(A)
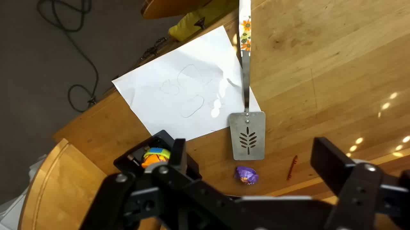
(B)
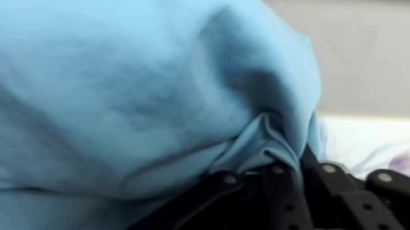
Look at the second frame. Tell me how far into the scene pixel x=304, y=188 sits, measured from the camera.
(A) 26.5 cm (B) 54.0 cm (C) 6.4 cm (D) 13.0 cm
(D)

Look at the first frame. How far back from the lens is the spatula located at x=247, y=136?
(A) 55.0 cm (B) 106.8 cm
(A)

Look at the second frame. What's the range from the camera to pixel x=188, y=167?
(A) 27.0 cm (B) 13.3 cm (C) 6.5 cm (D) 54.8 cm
(B)

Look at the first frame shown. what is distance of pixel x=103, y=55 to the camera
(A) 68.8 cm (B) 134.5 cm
(B)

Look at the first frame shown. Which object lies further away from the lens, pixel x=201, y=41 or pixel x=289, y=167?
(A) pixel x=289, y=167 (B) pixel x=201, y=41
(A)

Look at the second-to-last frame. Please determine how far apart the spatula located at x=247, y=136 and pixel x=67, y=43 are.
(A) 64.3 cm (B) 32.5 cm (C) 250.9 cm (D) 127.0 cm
(D)

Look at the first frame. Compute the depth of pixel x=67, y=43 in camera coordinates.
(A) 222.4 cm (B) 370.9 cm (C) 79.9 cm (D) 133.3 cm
(D)

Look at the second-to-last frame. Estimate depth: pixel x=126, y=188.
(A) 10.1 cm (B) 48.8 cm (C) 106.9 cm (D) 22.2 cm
(A)

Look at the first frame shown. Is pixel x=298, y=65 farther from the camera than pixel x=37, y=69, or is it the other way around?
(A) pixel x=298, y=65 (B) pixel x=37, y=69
(B)

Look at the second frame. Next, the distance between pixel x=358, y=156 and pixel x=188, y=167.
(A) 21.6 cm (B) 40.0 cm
(A)

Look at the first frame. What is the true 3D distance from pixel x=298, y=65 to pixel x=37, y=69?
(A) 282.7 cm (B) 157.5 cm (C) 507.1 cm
(B)

